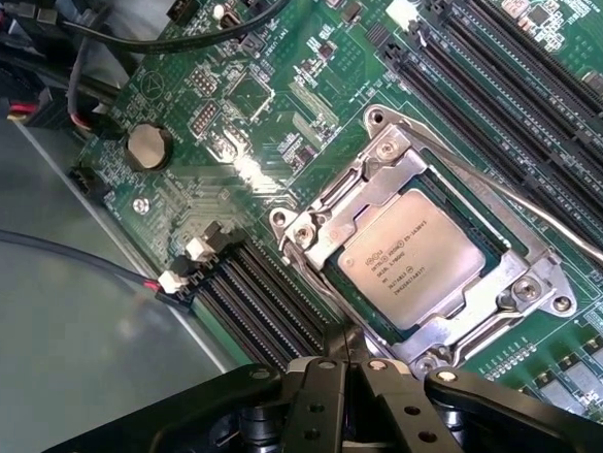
Distance of the green motherboard seen at (260, 90) from the lens? Roughly is fine. Say it as you would aloud.
One hundred sixty-seven millimetres
Could you estimate how far pixel (422, 222) is from the camera? Roughly is fine. Say it as you would aloud.
One hundred forty-four millimetres
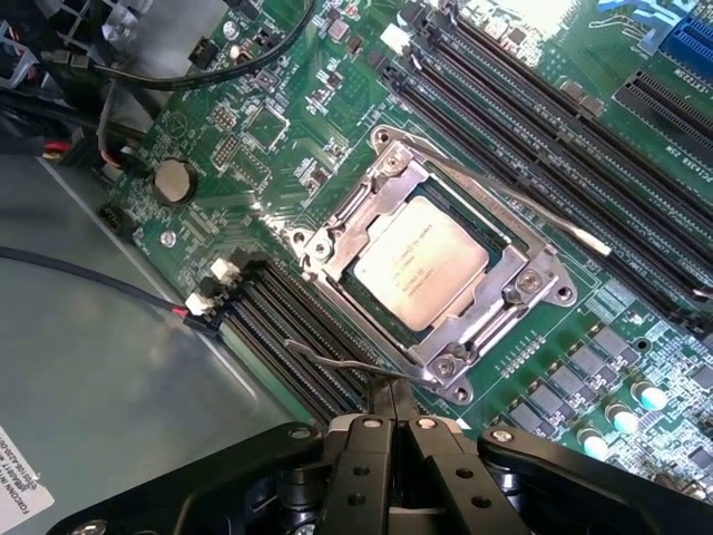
Distance of the small square silvery cpu seen at (423, 262) from the lens? Roughly is fine. Say it as you would aloud.
One hundred seventy millimetres
Could you estimate how far the metal-framed socket seen at (525, 295) is from the camera? Roughly is fine. Say it as you would aloud.
One hundred sixty-two millimetres
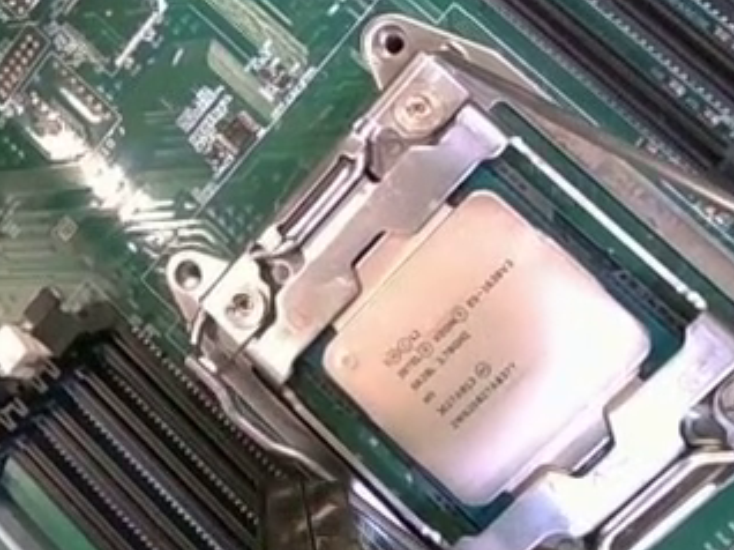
Distance of the glossy green motherboard seen at (165, 3) from the lens? Roughly is fine. Say it as you would aloud.
One hundred sixty-six millimetres
Could you estimate how far the cpu seen at (485, 380) is from the camera? Roughly is fine. Say it as you would aloud.
One hundred fifty-five millimetres
